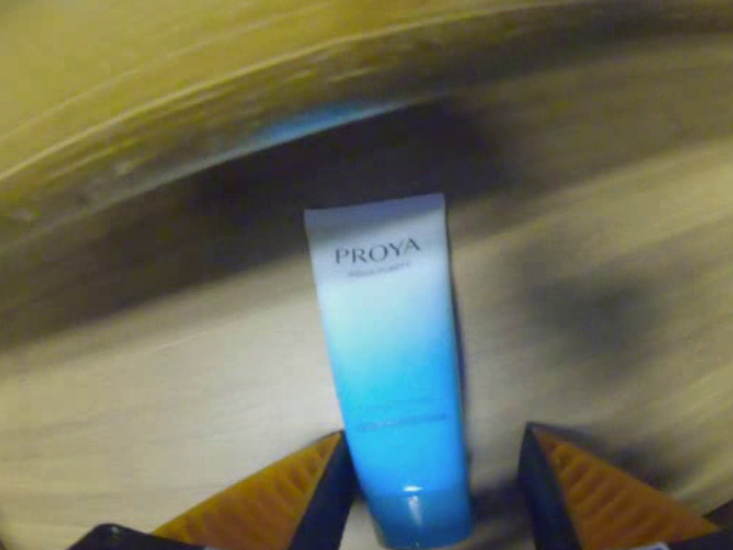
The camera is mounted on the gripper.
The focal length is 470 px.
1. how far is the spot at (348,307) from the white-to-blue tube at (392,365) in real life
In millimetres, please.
25
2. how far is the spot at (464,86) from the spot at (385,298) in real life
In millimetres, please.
104
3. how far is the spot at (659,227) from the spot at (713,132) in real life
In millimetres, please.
66
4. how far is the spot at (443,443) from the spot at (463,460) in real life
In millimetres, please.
11
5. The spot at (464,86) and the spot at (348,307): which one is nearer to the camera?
spot at (348,307)
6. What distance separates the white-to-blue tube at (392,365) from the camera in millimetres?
142
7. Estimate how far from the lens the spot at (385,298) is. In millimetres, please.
147
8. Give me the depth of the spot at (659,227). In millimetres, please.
153
